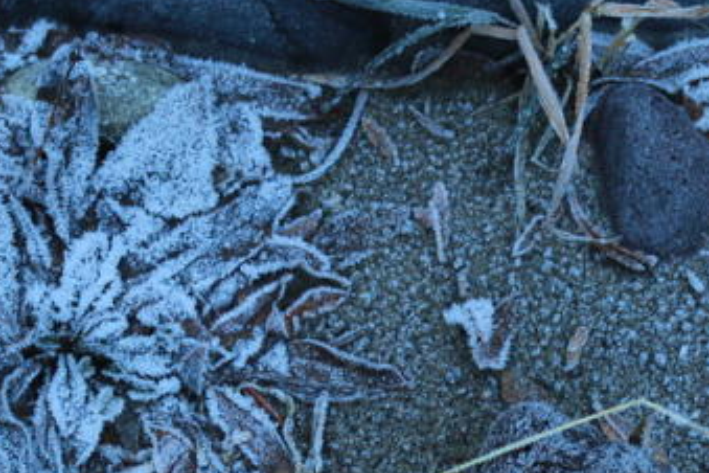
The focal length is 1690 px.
Prompt: Tell me how far into the scene the rounded stone located at (x=655, y=170) sits, measured from the camera. Tell me briefly.
Response: Approximately 36.7 cm.

